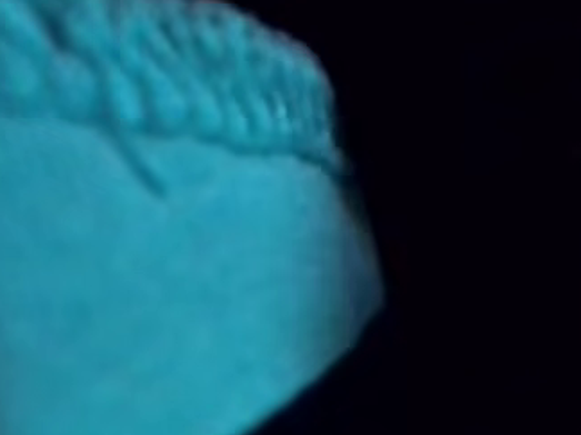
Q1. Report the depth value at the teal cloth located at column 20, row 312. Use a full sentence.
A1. From the lens, the teal cloth located at column 20, row 312 is about 7.6cm away.

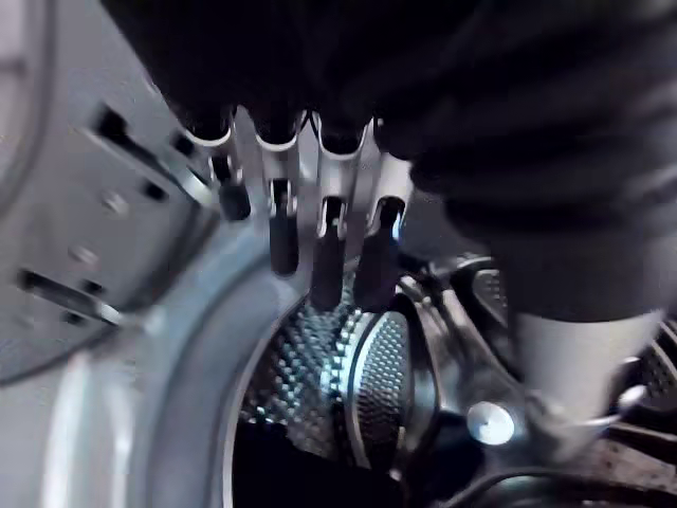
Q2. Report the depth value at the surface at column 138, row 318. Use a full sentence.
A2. From the lens, the surface at column 138, row 318 is about 16.8cm away.

